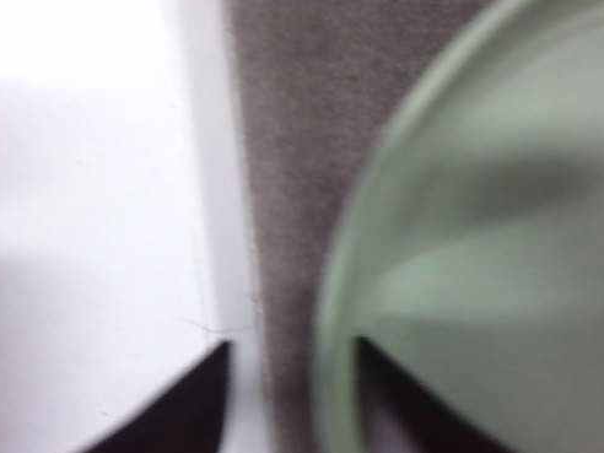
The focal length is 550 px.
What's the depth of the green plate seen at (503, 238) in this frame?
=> That's 18 cm.
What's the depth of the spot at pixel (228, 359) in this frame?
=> That's 11 cm.
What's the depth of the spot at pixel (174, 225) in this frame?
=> That's 17 cm.
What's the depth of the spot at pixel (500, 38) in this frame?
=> That's 17 cm.
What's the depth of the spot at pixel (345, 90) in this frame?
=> That's 17 cm.
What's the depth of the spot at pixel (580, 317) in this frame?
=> That's 18 cm.
